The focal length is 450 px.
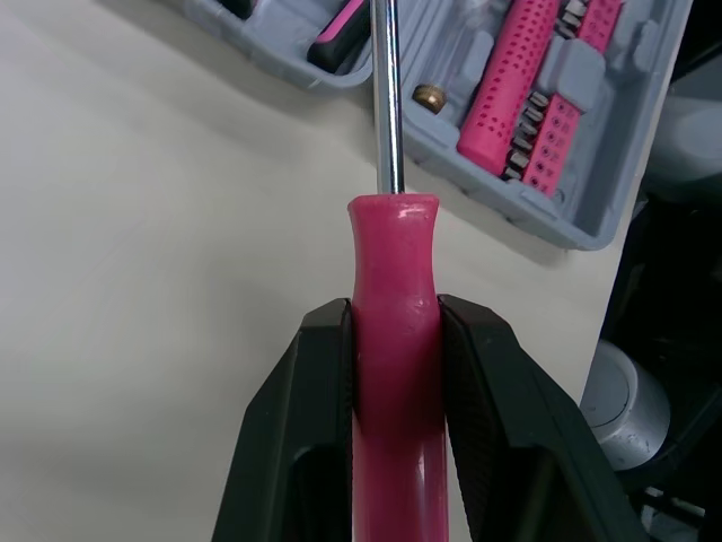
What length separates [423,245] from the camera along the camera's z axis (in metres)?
0.089

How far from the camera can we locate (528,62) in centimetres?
19.1

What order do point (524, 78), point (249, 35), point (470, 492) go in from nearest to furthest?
point (470, 492) < point (249, 35) < point (524, 78)

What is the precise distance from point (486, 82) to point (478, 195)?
0.159ft

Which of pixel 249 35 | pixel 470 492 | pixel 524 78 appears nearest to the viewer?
pixel 470 492

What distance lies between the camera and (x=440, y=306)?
3.60 inches

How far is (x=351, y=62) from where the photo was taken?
178mm

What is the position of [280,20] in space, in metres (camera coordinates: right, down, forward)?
(-0.029, -0.098, 0.173)

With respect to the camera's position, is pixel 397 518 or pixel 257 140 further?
pixel 257 140

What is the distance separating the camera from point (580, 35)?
204 mm

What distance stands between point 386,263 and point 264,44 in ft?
0.369

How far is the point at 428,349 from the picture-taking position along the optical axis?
0.086m

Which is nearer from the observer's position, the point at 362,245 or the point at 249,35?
the point at 362,245

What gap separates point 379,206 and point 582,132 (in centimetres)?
17.1

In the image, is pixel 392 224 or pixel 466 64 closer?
pixel 392 224

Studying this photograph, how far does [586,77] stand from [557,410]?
0.193 m

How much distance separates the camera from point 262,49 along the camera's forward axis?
0.518ft

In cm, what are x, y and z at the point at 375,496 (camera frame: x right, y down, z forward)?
(0.4, 4.5, 8.9)

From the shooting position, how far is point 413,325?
0.280 feet

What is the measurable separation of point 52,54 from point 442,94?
0.147 m

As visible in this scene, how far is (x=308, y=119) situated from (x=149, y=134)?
0.061 meters

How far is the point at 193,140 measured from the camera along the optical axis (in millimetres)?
171

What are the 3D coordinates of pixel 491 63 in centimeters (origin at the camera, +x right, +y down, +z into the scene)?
(6.1, -9.2, 19.4)
